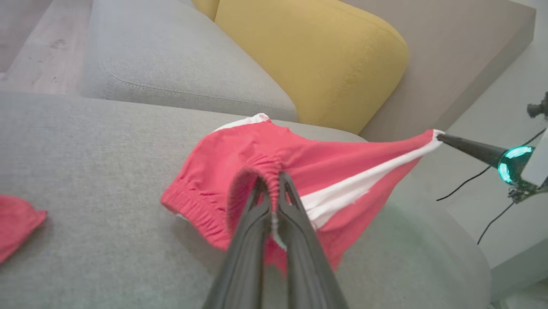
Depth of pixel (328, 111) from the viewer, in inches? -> 27.9
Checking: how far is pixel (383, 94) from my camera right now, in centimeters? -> 76.4
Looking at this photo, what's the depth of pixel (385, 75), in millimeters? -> 690
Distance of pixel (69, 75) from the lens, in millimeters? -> 827
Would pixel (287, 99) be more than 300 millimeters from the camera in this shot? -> yes
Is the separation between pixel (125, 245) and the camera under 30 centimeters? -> yes
